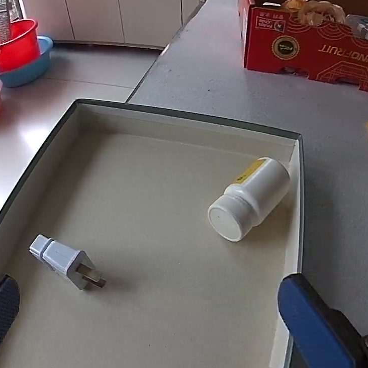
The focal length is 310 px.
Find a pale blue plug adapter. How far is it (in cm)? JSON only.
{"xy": [66, 261], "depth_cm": 18.0}
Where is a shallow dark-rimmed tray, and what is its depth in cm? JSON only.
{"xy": [186, 120], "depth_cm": 25.8}
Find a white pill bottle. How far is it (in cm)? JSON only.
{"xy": [249, 205], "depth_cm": 19.5}
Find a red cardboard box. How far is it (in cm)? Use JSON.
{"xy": [332, 49], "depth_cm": 29.5}
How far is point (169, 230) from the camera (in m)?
0.225
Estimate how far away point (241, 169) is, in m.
0.255
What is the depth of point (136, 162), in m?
0.268
